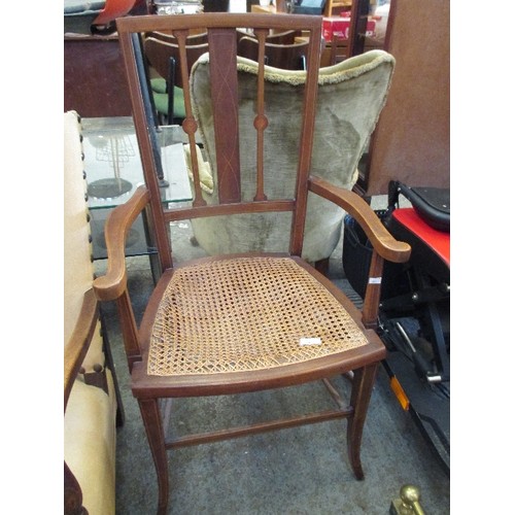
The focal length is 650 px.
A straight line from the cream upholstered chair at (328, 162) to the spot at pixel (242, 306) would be 1.6 ft long.
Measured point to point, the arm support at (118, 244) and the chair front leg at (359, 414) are 2.2 ft apart.
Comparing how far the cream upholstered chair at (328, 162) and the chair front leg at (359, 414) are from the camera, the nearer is the chair front leg.
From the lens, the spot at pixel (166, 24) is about 4.6 ft away.
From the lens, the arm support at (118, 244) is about 4.3 ft away.
